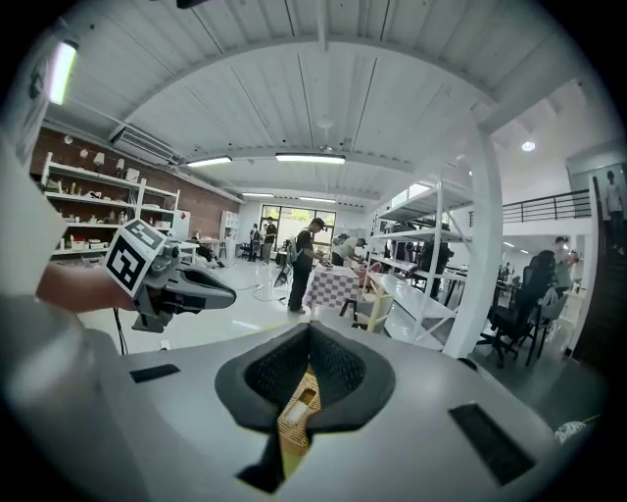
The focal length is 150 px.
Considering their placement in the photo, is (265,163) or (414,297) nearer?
(414,297)

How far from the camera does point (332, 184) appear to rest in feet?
13.627

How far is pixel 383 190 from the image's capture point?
13.038ft

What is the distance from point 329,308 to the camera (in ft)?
6.556

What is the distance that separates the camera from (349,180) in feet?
12.251

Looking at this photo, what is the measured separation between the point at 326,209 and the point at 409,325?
394.0 cm

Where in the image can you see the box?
(293, 413)

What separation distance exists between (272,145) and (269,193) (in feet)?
7.527

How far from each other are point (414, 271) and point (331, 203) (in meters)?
3.869

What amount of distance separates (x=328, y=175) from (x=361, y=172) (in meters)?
0.857

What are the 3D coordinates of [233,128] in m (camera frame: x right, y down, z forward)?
(-1.364, -2.070, 1.988)

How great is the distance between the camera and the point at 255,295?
268.6cm

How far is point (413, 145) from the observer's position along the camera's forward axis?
1823 millimetres

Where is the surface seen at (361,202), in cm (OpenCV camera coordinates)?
(166.0, -151.2, 468.2)

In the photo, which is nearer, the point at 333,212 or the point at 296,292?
the point at 296,292

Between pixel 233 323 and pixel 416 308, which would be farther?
pixel 233 323

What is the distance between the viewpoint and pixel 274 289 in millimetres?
3160

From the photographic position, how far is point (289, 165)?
128.47 inches
